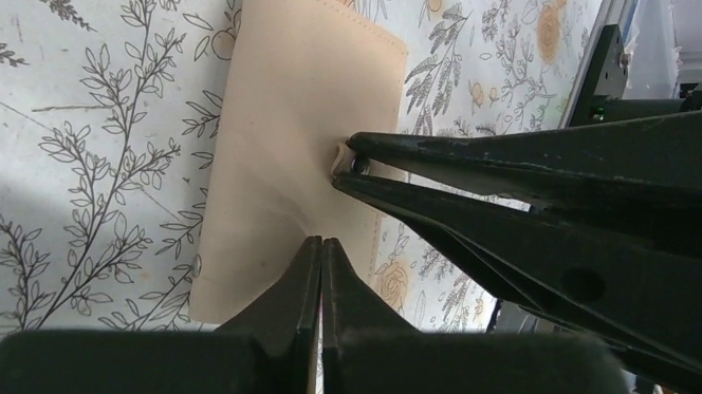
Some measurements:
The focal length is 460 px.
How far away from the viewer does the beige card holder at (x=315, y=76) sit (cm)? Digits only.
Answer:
14.9
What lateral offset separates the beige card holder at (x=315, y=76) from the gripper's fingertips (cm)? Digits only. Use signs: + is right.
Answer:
-0.2
